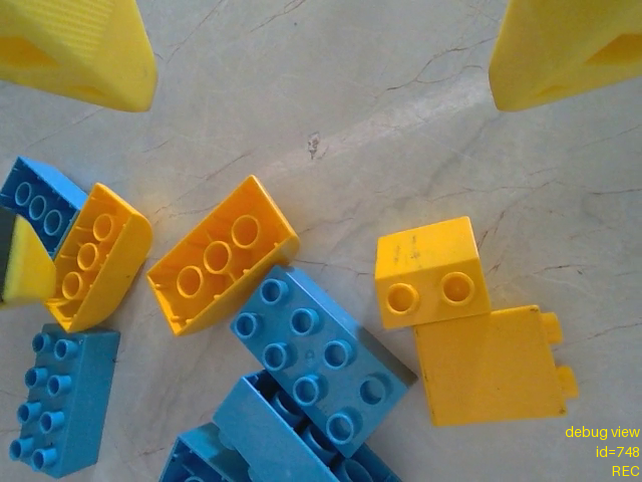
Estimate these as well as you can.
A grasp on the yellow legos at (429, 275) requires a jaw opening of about 0.031 metres.
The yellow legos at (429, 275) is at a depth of 0.115 metres.
